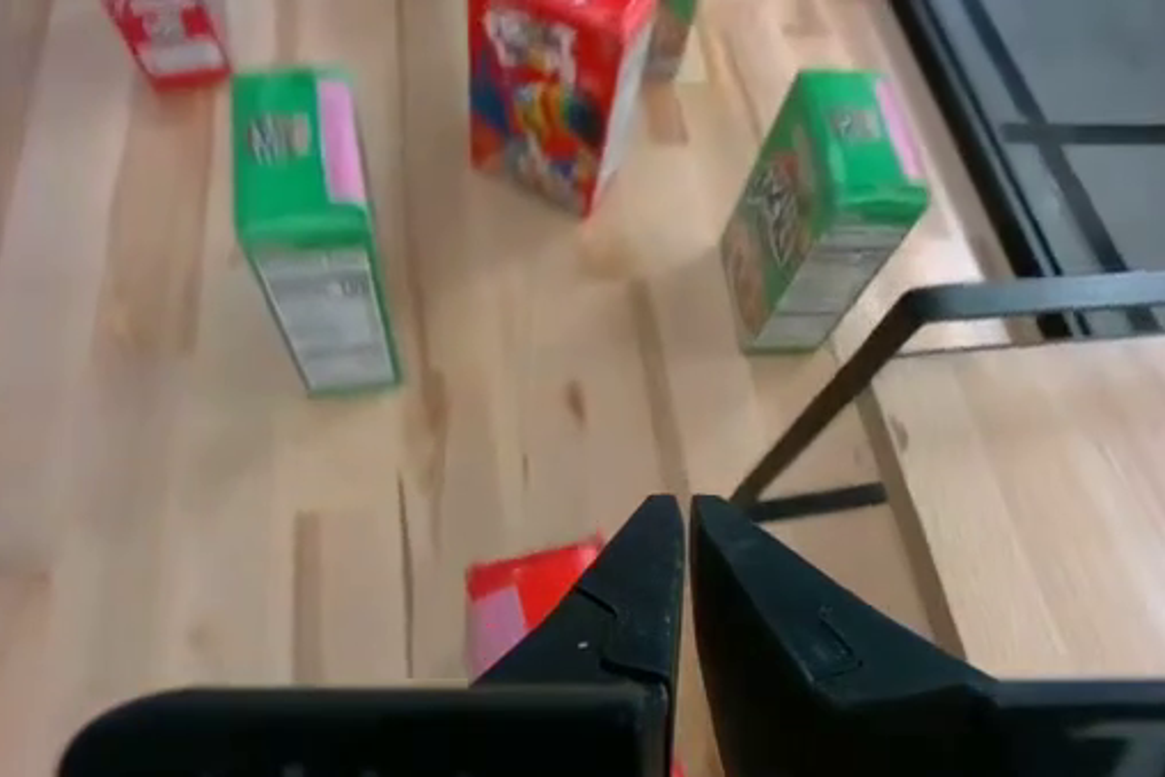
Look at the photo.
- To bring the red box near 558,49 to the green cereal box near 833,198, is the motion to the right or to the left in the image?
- right
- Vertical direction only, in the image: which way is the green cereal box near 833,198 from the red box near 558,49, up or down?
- down
